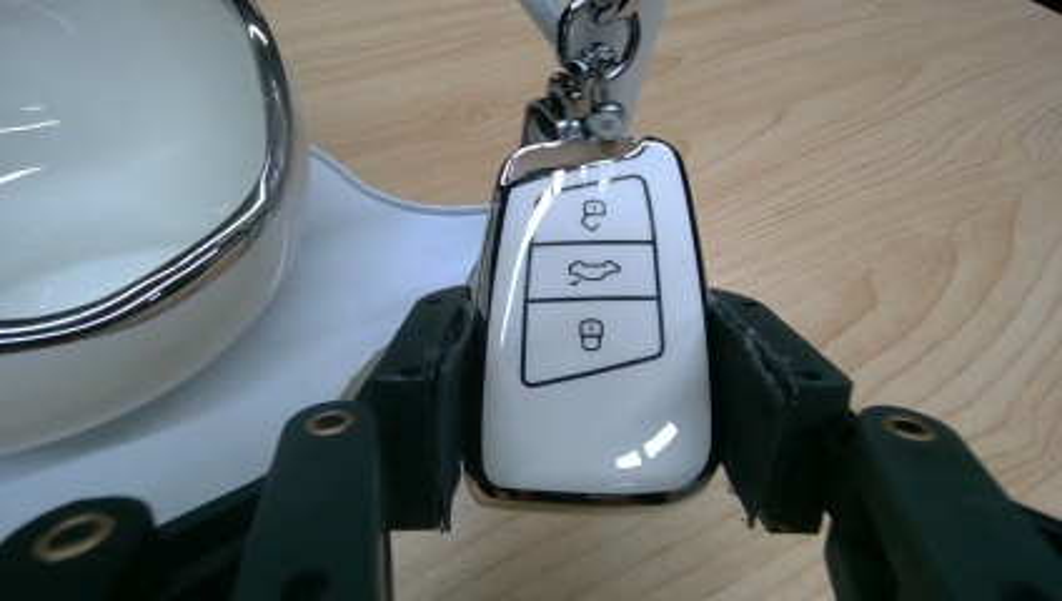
would the white car key fob be more than 0.05 m across
Answer:
no
Give an estimate of the distance between the white car key fob at (592, 411) and the white bowl at (154, 143).
Answer:
approximately 0.155 m
Camera distance of the white car key fob?
Answer:
approximately 0.084 m
